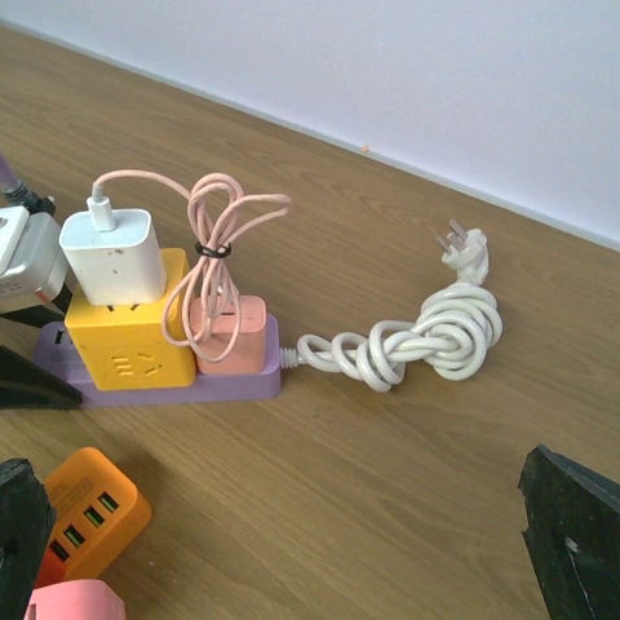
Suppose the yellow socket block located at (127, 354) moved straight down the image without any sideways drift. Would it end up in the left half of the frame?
Yes.
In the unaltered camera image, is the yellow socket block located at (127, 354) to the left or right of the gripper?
Left.
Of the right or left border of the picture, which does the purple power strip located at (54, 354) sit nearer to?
Left.
